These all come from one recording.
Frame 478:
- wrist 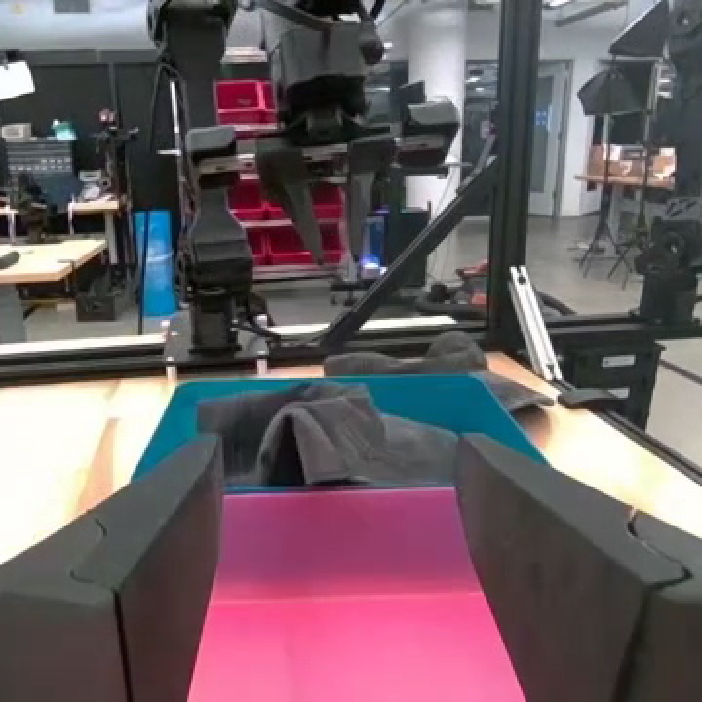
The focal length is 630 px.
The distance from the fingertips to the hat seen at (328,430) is 27.3cm.
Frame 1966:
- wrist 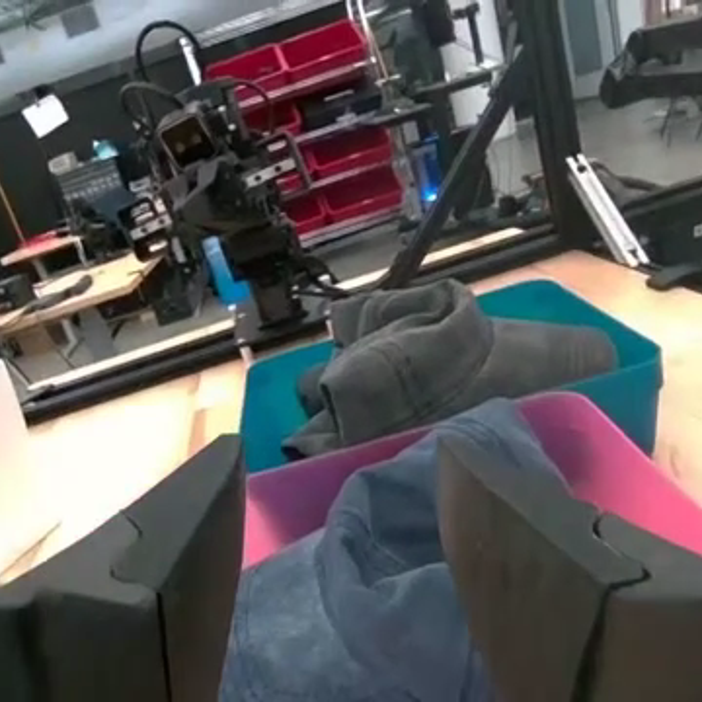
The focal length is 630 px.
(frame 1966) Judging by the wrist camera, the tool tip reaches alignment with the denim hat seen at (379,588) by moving down.
